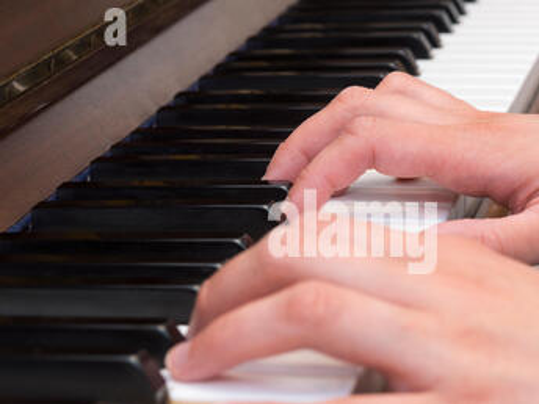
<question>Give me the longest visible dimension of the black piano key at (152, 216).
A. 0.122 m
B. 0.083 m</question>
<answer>B. 0.083 m</answer>
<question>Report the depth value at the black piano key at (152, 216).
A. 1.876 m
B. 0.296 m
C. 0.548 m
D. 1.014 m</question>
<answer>C. 0.548 m</answer>
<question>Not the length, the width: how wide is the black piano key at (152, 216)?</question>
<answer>0.010 m</answer>
